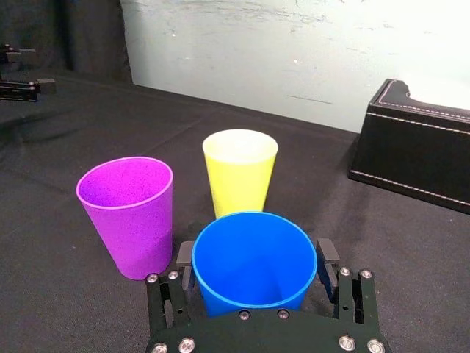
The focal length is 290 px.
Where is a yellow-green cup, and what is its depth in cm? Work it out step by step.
Pixel: (239, 190)
Edges: (208, 175), (272, 166)
Size in pixels = sqrt((272 - 208)**2 + (175 - 166)**2) = 65 px
Actual size ~ 5.5 cm
Distance from the camera = focal length * actual size / size in pixels = 290 * 5.5 / 65 = 24.5 cm
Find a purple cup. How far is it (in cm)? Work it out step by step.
Pixel: (125, 194)
Edges: (111, 160), (169, 262)
Size in pixels = sqrt((169 - 111)**2 + (262 - 160)**2) = 117 px
Actual size ~ 9.2 cm
Distance from the camera = focal length * actual size / size in pixels = 290 * 9.2 / 117 = 22.8 cm
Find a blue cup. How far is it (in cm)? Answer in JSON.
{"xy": [255, 259], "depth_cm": 19.2}
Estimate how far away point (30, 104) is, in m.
0.551
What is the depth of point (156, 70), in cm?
98.0
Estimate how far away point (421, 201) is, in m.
0.321
